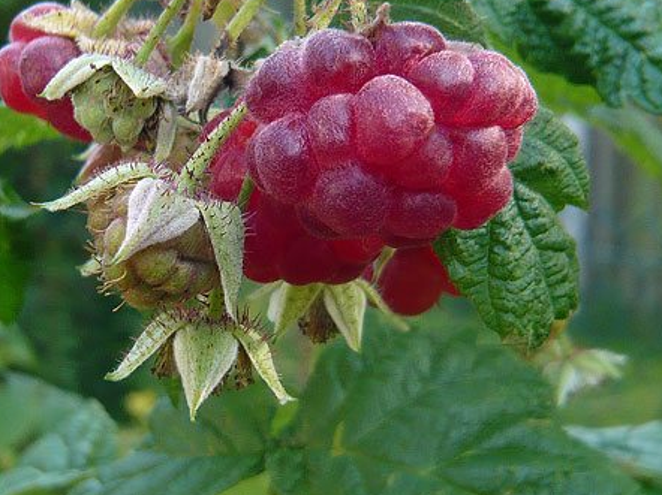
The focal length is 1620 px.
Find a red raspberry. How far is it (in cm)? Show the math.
Pixel: (385, 133)
Edge pixels: (256, 133), (520, 133)
Size in pixels = 520 - 256 = 264 px
Physical size ≈ 2.0 cm
Distance = focal length * physical size / size in pixels = 1620 * 2.0 / 264 = 12.3 cm
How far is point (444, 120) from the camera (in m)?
0.122
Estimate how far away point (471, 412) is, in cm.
15.6
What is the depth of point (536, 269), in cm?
13.0
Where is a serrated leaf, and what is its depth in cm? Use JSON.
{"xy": [619, 35], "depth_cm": 14.7}
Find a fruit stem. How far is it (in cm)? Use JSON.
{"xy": [166, 18], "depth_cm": 13.7}
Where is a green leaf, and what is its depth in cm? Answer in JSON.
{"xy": [466, 489], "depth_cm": 15.1}
